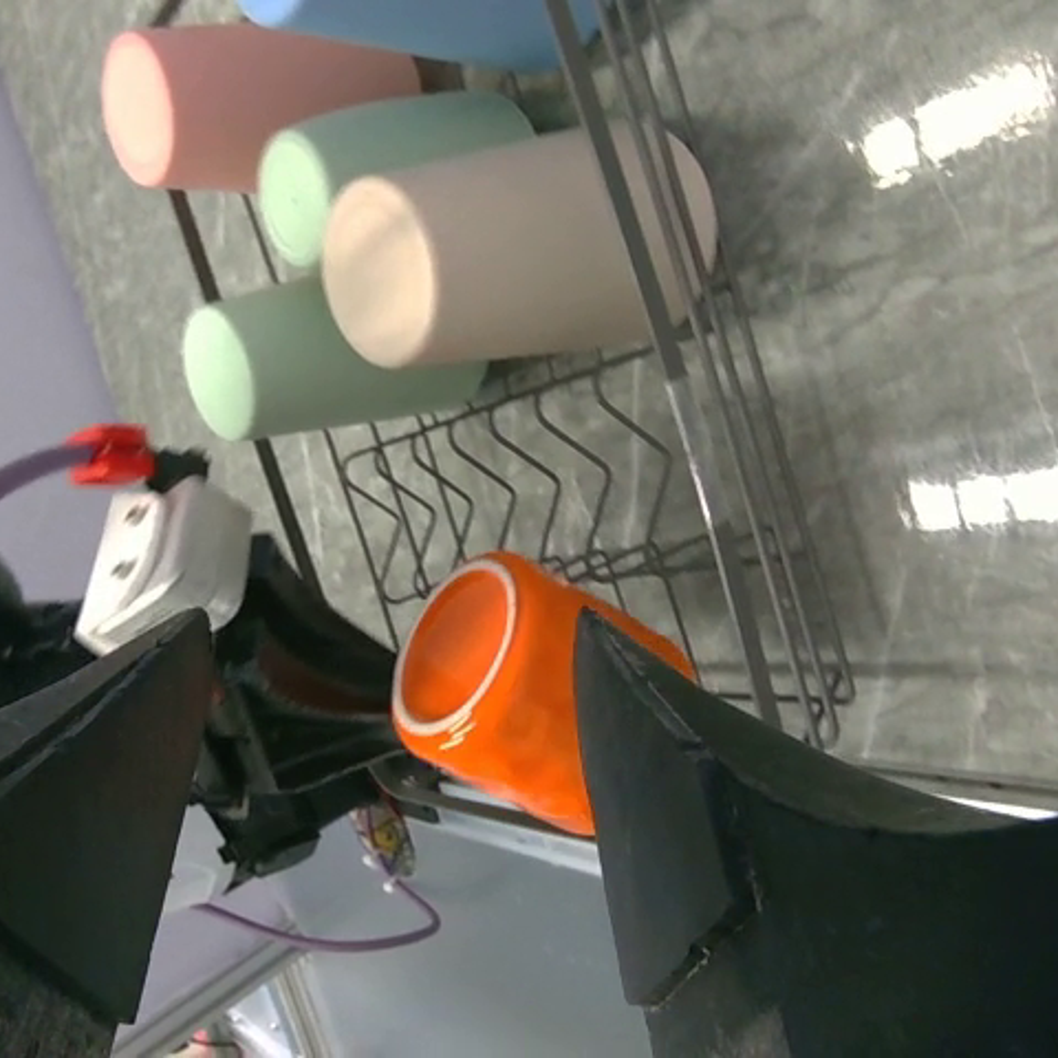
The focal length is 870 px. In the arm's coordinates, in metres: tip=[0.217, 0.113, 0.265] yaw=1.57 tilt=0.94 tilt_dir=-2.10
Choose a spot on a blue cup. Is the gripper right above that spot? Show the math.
Blue cup: pixel (468, 42)
Where the gripper would land: (973, 364)
Gap right in the image ≈ -0.162 m
Gap up in the image ≈ 0.101 m
Image right, in the arm's axes = (cos(yaw), sin(yaw)) = (cos(1.57), sin(1.57)) = (0.001, 1.000)
Image up, in the arm's axes = (-sin(yaw), cos(yaw)) = (-1.000, 0.001)
Move = gap right × image right + gap up × image up = -0.162 × (0.001, 1.000) + 0.101 × (-1.000, 0.001) = (-0.101, -0.162) m
New position = tip + move = (0.217, 0.113) + (-0.101, -0.162) = (0.116, -0.049) m
Distance to move = √((-0.101)² + (-0.162)²) = 0.191 m
Lined up (within 0.02 m)? 0.191 ≥ 0.02, so no
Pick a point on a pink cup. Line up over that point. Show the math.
Pink cup: pixel (197, 98)
Where the gripper would land: (973, 364)
Gap right in the image ≈ -0.254 m
Gap up in the image ≈ 0.083 m
Image right, in the arm's axes = (cos(yaw), sin(yaw)) = (cos(1.57), sin(1.57)) = (0.001, 1.000)
Image up, in the arm's axes = (-sin(yaw), cos(yaw)) = (-1.000, 0.001)
Move = gap right × image right + gap up × image up = -0.254 × (0.001, 1.000) + 0.083 × (-1.000, 0.001) = (-0.083, -0.254) m
New position = tip + move = (0.217, 0.113) + (-0.083, -0.254) = (0.134, -0.141) m
Distance to move = √((-0.083)² + (-0.254)²) = 0.267 m
Lined up to begin with (within 0.02 m)? 0.267 ≥ 0.02, so no
